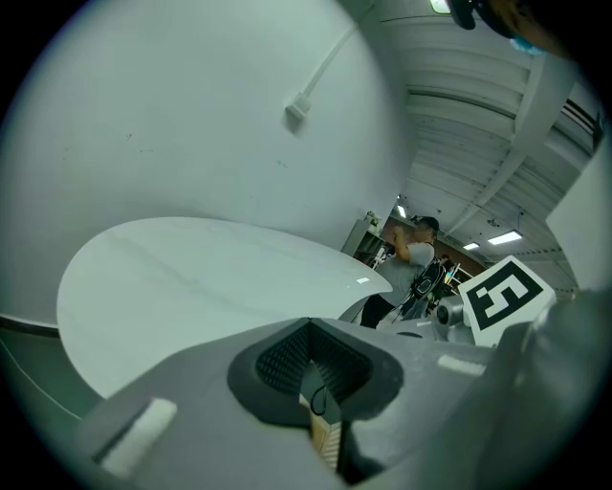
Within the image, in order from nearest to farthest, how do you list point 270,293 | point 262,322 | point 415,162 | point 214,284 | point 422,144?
point 262,322
point 214,284
point 270,293
point 422,144
point 415,162

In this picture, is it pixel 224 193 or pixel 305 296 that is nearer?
pixel 305 296

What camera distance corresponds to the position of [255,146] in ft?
1.583

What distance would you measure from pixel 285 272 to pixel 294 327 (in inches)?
12.34

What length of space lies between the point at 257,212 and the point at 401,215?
15.905 ft

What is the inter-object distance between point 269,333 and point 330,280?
40.9 centimetres

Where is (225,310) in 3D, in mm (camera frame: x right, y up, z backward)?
(-129, -101, -202)

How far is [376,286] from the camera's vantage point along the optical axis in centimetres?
61.6

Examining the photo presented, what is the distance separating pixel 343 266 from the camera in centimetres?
68.1

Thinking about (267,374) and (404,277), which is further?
(404,277)

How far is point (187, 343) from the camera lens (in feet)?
0.419

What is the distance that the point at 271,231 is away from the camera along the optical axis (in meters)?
0.698

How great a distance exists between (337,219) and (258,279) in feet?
2.928

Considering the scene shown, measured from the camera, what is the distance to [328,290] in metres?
0.409

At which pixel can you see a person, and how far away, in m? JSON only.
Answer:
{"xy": [413, 248], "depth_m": 1.052}

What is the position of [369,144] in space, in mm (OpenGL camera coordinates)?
(475, 775, -893)

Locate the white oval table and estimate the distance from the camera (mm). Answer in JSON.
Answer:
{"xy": [192, 278], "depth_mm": 220}

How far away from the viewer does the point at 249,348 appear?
0.207 ft

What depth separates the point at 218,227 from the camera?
465 millimetres
